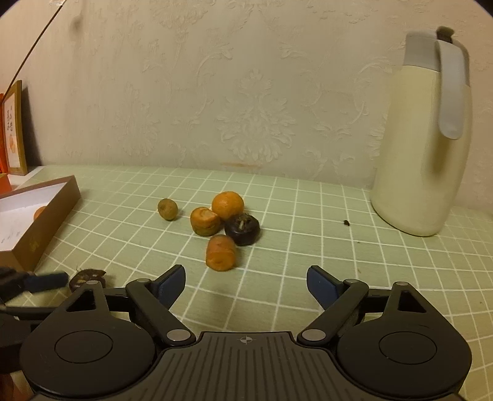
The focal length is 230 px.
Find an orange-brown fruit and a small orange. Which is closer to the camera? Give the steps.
Orange-brown fruit: pixel (221, 250), depth ≈ 21.3 cm
Small orange: pixel (228, 204), depth ≈ 27.3 cm
Comparison: 21.3 < 27.3
Closer: orange-brown fruit
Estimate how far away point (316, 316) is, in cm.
17.8
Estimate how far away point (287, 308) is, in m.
0.187
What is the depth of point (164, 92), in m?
0.378
